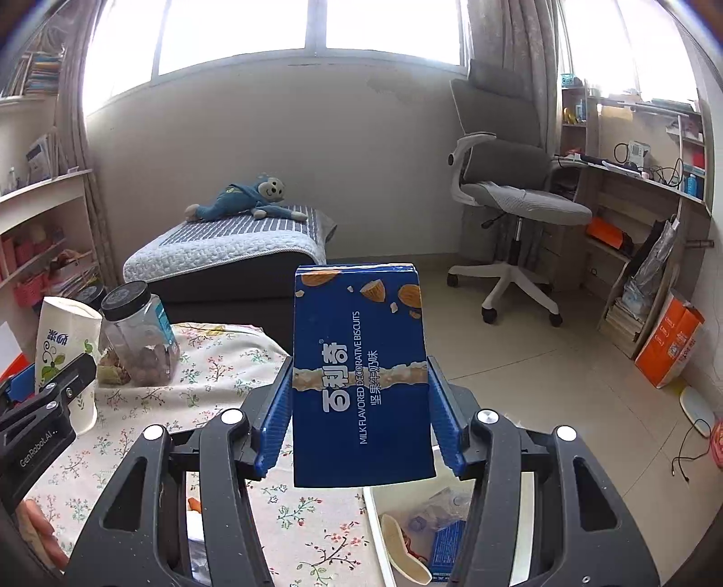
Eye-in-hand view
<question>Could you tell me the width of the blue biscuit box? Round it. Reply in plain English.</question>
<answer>Approximately 5 cm.</answer>
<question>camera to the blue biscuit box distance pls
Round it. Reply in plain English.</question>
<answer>Roughly 10 cm from the viewpoint.</answer>
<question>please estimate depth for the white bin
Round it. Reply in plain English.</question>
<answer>21 cm or so.</answer>
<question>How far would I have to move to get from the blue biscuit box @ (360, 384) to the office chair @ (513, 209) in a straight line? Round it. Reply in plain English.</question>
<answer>88 cm</answer>
